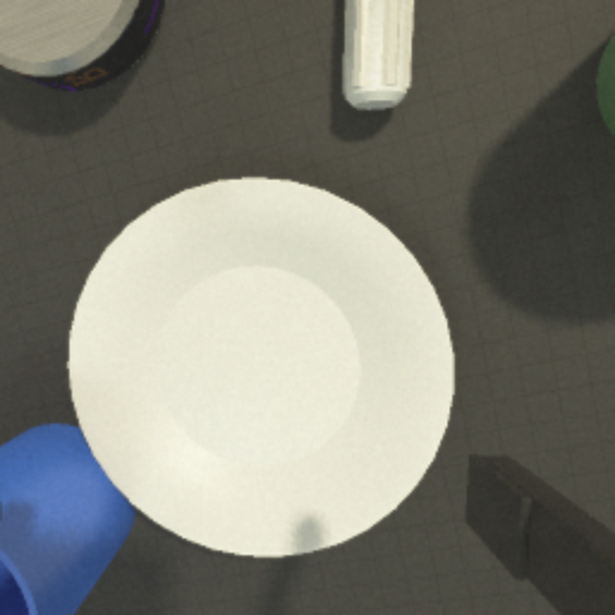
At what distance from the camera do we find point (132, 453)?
26.1 centimetres

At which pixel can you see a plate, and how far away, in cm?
(262, 367), 26.5 cm

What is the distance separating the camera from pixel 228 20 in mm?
252

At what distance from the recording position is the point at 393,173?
25.7cm

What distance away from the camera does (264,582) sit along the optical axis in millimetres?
282
